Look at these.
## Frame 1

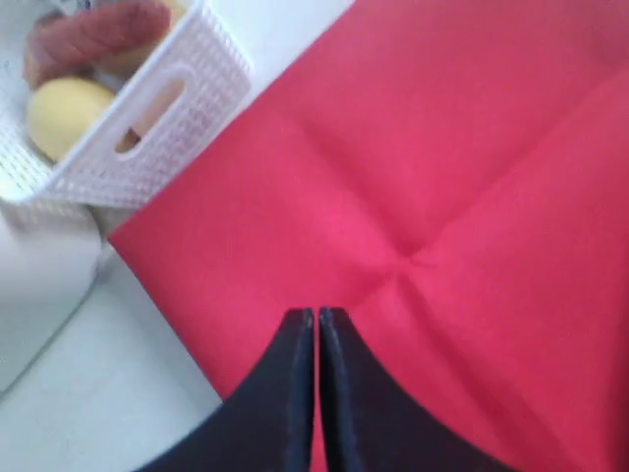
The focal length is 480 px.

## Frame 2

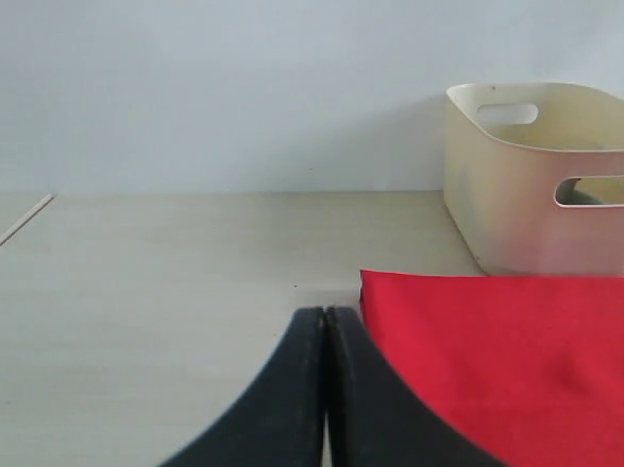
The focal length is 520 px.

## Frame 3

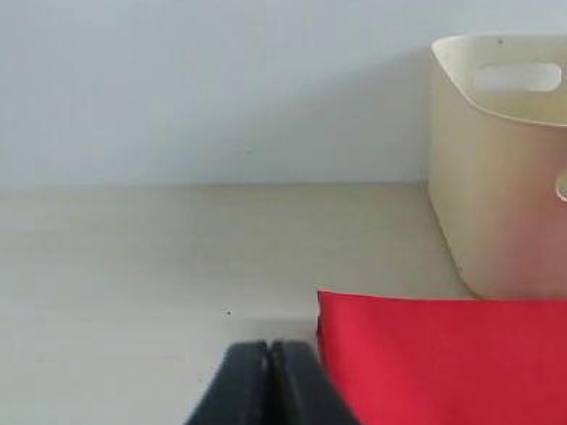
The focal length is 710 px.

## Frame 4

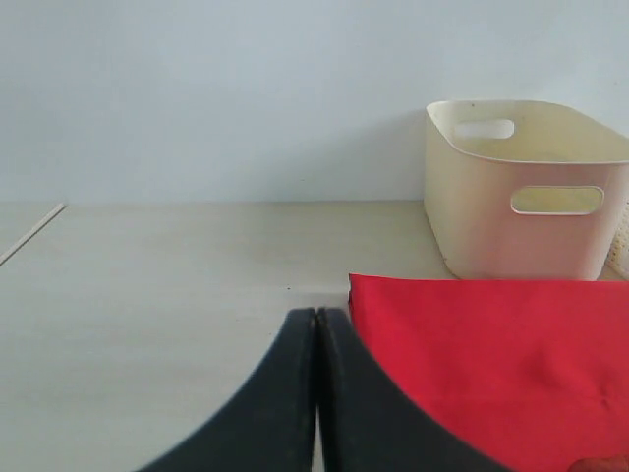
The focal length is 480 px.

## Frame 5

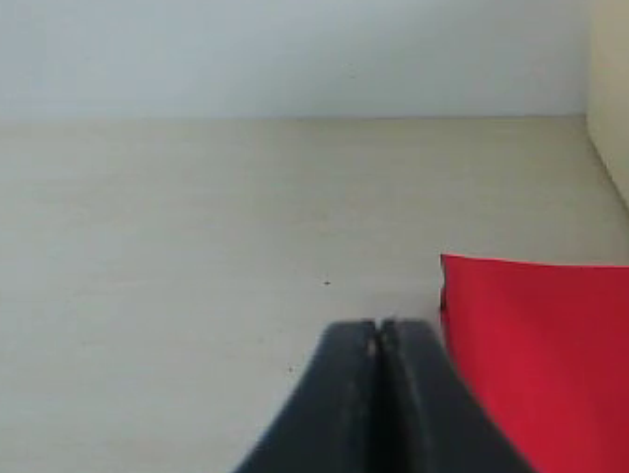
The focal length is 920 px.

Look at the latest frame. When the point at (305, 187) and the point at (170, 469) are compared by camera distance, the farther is the point at (305, 187).
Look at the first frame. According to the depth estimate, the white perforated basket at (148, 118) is 0.26 m from the camera.
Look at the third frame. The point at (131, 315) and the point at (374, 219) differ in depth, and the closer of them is the point at (131, 315).
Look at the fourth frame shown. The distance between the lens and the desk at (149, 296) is 0.49 m.
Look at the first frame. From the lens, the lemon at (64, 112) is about 0.28 m away.
